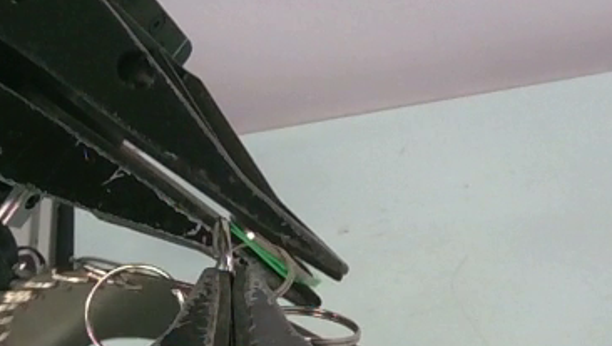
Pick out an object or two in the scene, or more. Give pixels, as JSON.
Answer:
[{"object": "keyring", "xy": [20, 328]}]

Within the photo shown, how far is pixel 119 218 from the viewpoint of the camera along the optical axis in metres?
0.167

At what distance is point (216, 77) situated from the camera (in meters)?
0.801

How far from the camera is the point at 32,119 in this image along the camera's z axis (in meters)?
0.149

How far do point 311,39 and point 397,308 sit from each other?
346mm

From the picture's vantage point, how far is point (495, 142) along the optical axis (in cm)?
73.6

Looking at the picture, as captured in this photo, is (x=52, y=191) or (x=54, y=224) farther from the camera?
(x=54, y=224)

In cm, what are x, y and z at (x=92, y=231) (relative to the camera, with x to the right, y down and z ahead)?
(-19.9, 5.4, 65.2)

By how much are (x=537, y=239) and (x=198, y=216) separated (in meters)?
0.503

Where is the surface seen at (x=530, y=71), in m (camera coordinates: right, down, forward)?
(0.265, -0.121, 0.892)

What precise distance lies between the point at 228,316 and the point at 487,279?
1.670ft

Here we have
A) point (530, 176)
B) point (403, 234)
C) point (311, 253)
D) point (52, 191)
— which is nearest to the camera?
point (52, 191)

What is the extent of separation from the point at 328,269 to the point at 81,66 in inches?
3.29

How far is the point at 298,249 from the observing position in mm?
186

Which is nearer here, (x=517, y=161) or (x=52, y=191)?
(x=52, y=191)

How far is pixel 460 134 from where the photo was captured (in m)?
0.748

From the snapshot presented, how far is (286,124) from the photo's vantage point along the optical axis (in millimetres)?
859

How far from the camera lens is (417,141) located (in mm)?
744
